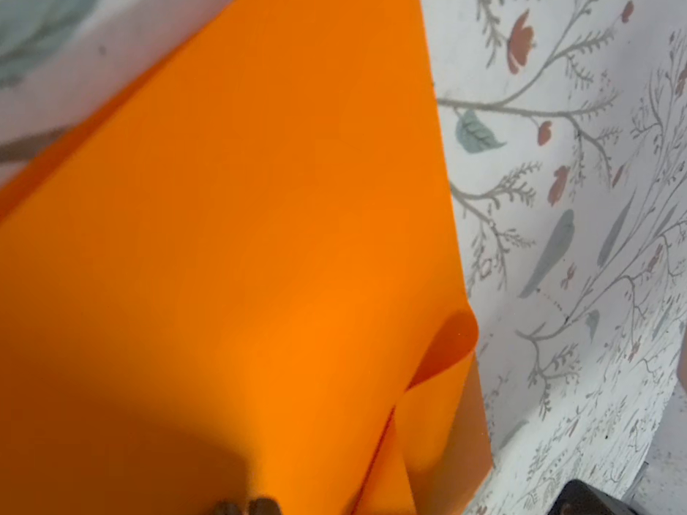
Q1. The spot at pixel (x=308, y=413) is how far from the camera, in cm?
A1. 10.1 cm

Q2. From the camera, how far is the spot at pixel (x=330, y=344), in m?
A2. 0.099 m

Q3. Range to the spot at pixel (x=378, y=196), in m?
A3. 0.095 m

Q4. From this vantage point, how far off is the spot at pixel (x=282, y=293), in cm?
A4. 8.3 cm

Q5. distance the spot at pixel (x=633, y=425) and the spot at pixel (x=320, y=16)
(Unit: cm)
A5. 50.0 cm

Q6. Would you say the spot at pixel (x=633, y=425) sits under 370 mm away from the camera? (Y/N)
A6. N

